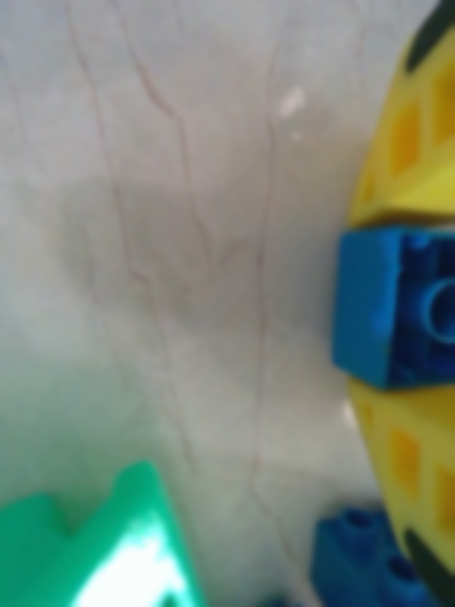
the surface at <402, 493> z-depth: 0.065 m
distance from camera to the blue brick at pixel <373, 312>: 0.076 m
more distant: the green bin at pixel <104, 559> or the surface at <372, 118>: the surface at <372, 118>
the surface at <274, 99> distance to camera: 0.083 m
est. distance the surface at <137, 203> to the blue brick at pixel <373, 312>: 0.054 m
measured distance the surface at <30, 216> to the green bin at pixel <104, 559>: 0.061 m
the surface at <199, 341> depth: 0.085 m
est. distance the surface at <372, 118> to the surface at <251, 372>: 0.068 m
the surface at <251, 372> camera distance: 0.090 m
